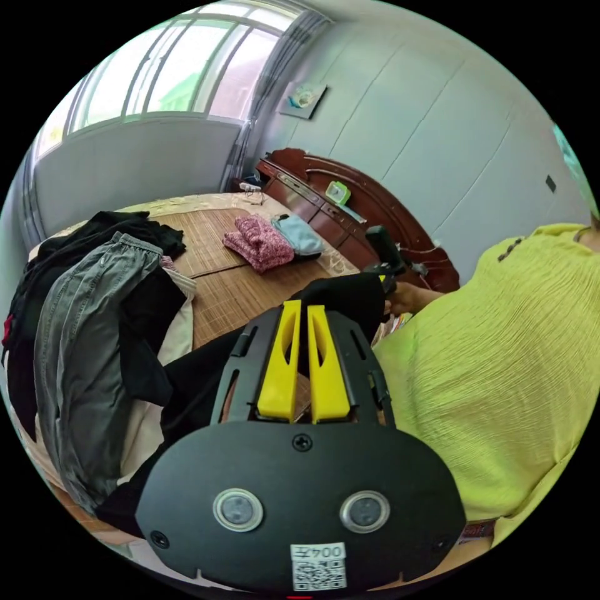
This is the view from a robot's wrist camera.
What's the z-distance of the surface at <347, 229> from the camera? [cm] about 136.9 cm
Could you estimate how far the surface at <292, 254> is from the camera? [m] about 1.086 m
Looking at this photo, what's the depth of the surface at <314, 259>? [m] about 1.325 m
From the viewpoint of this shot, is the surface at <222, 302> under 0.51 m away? no
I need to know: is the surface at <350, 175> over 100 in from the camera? no
